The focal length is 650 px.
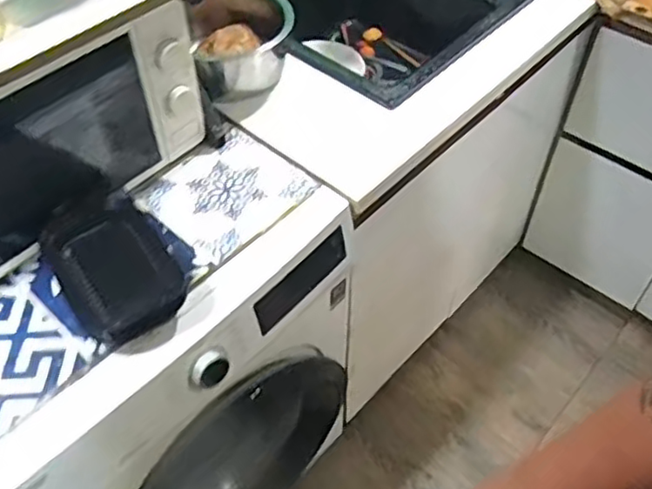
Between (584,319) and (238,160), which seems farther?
(584,319)

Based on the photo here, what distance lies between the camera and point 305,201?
38.17 inches

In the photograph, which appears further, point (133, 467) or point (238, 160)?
point (238, 160)

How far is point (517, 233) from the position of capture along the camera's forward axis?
1912mm

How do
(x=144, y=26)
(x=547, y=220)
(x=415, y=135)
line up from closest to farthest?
(x=144, y=26) → (x=547, y=220) → (x=415, y=135)

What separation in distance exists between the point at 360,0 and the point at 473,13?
11.88 inches

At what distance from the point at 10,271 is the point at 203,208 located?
278 mm

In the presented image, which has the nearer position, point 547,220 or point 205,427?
point 205,427

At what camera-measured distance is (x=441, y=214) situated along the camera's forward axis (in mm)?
1907

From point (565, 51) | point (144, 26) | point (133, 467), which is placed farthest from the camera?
point (565, 51)

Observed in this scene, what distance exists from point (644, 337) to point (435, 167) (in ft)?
2.553

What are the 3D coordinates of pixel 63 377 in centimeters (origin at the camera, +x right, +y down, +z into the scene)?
(-31.4, 15.9, 77.5)

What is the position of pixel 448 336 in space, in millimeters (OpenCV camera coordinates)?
(347, 260, 1832)

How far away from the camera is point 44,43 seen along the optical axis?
0.738m

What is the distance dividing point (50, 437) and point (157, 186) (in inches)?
15.84

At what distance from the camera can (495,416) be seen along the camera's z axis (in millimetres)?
1718

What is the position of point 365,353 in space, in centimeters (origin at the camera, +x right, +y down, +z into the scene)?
(9.8, 27.4, 162.5)

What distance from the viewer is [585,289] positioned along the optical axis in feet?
6.305

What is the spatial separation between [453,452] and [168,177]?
1085 mm

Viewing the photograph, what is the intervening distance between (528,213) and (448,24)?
1.986 ft

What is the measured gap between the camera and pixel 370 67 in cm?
152.7

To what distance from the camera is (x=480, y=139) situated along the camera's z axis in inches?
69.04

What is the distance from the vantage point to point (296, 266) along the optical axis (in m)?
0.940
